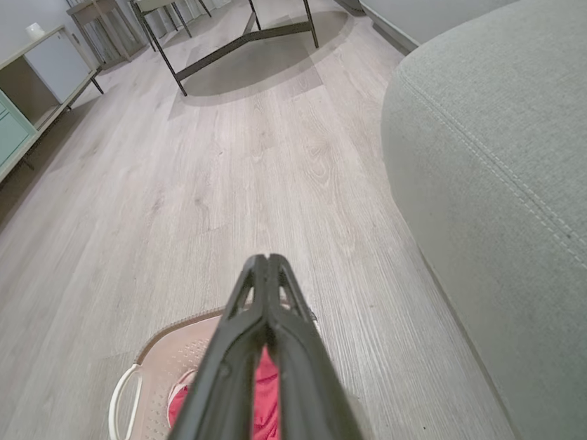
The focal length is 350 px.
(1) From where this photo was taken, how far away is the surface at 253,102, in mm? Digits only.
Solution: 1406
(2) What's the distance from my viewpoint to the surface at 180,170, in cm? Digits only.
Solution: 121.5
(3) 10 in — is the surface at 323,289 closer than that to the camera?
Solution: no
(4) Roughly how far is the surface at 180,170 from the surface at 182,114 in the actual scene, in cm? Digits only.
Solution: 52.4
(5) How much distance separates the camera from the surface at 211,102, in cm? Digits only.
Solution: 157.3
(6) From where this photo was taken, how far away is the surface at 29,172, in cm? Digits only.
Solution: 182.1
